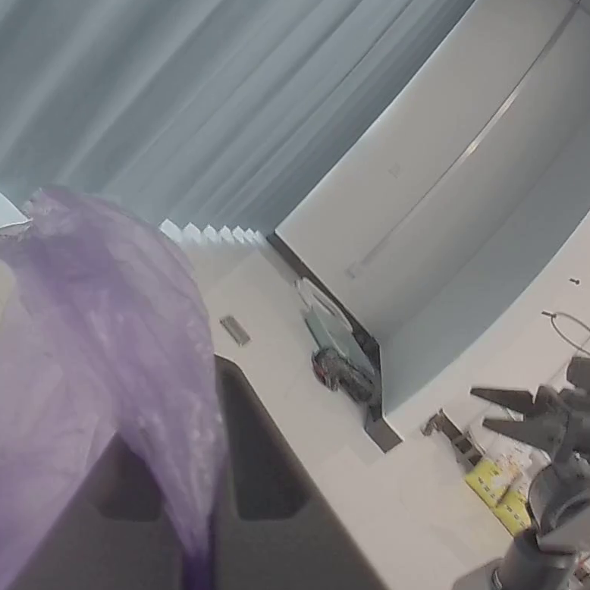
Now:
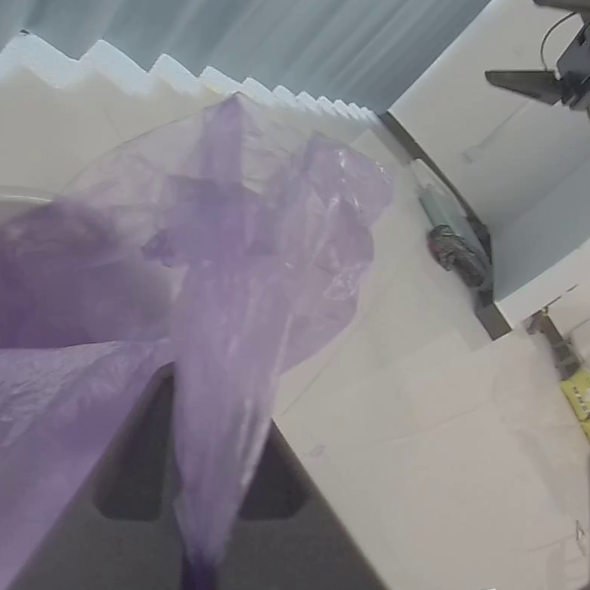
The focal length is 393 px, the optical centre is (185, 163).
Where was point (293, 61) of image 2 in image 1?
[179, 198]
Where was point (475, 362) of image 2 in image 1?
[372, 474]
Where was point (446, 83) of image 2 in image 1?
[330, 201]
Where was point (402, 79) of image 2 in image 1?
[287, 202]
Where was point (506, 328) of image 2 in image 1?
[396, 440]
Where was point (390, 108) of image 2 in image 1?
[276, 228]
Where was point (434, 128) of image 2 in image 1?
[318, 246]
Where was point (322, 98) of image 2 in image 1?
[208, 228]
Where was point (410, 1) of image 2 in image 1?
[292, 136]
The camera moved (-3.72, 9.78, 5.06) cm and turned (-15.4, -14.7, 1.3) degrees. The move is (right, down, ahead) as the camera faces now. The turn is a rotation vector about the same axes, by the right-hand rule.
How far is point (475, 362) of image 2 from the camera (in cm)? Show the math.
Match in image 1: (372, 474)
Lens distortion: too large to triangulate
Estimated depth ~ 100.8 cm
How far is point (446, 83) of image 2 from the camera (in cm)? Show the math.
Match in image 1: (330, 201)
Lens distortion: too large to triangulate
Estimated depth ~ 221.5 cm
